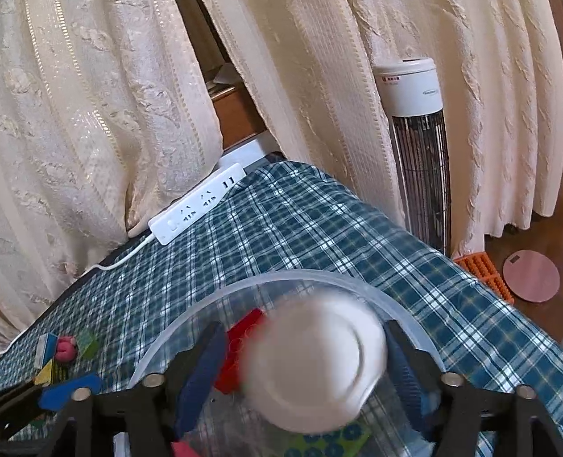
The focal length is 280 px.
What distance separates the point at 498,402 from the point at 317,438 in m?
0.098

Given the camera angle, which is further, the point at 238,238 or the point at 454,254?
the point at 454,254

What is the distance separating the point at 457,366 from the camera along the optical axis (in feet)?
0.402

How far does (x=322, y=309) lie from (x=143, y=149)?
49.0cm

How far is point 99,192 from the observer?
0.407 m

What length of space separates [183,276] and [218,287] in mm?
76

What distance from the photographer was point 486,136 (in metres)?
0.610

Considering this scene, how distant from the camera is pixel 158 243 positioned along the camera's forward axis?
1.462 ft

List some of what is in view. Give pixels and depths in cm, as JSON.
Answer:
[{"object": "white cup", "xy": [316, 364], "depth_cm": 9.3}]

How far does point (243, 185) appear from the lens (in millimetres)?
453

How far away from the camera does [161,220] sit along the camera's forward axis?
41.6 cm

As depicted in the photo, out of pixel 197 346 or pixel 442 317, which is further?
pixel 442 317

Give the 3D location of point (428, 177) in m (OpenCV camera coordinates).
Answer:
(0.312, -0.115, 0.523)

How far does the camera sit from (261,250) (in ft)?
0.980

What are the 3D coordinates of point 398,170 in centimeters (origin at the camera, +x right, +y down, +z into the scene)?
(21.9, -11.3, 48.1)

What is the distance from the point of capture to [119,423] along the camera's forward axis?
58 millimetres

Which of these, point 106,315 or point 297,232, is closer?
point 297,232

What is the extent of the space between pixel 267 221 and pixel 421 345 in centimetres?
25.3
